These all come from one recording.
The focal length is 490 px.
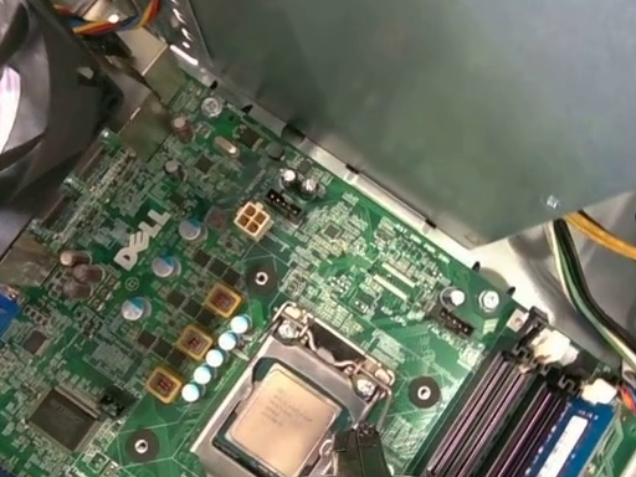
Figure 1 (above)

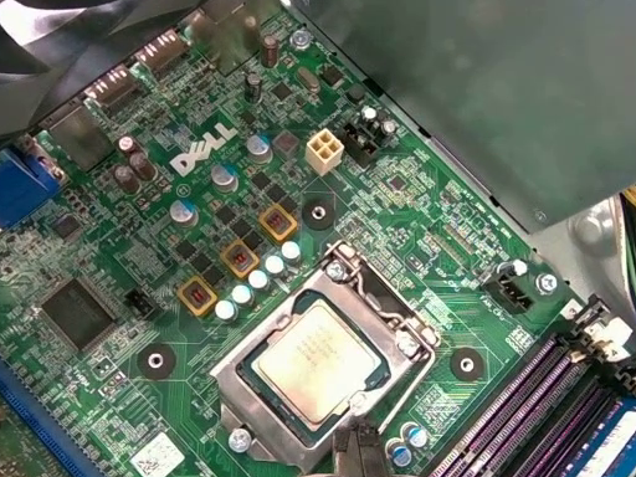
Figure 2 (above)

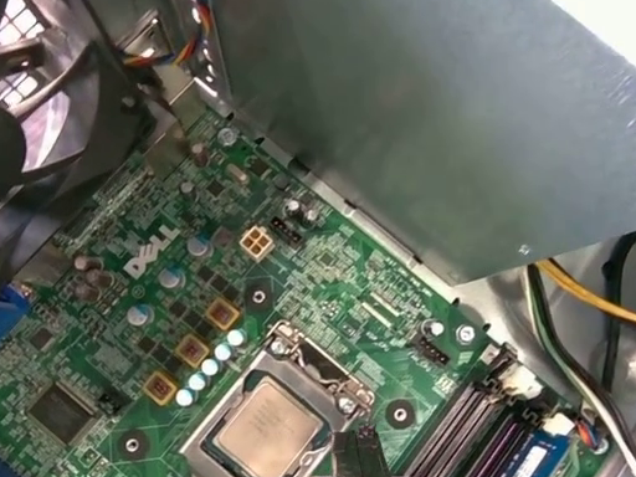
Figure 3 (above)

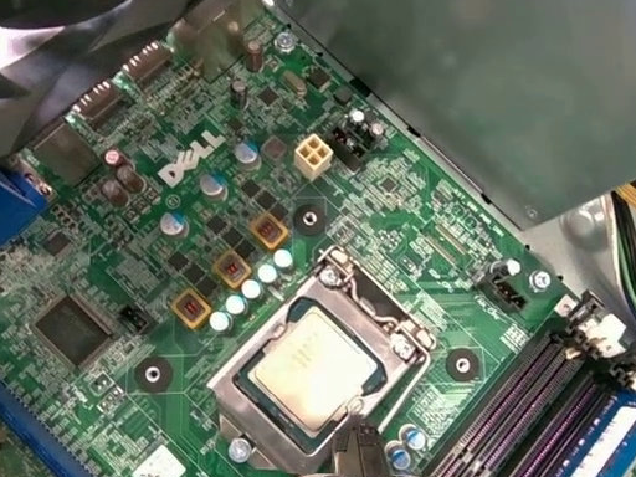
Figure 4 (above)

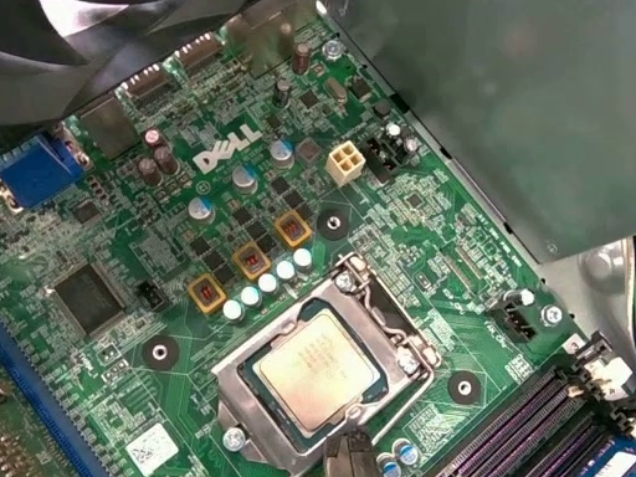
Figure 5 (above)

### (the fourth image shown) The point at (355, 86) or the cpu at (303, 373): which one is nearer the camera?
The cpu at (303, 373).

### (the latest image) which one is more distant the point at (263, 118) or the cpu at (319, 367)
The point at (263, 118).

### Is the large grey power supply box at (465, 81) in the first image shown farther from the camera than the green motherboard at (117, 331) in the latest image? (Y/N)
N.

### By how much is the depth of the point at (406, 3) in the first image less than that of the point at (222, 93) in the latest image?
9.4 cm.

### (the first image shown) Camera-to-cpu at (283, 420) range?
17.6 cm.

